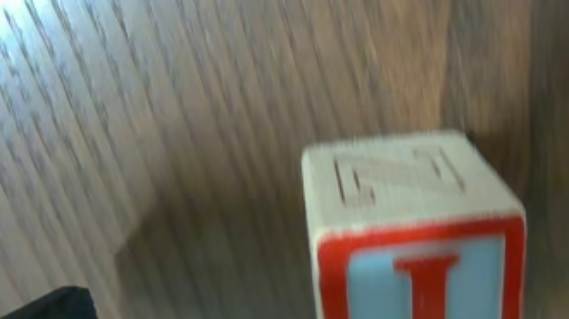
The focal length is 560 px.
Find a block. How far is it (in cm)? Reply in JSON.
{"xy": [414, 211], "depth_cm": 7.9}
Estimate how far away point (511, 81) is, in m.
0.105
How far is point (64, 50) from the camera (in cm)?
9.2
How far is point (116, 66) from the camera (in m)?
0.094
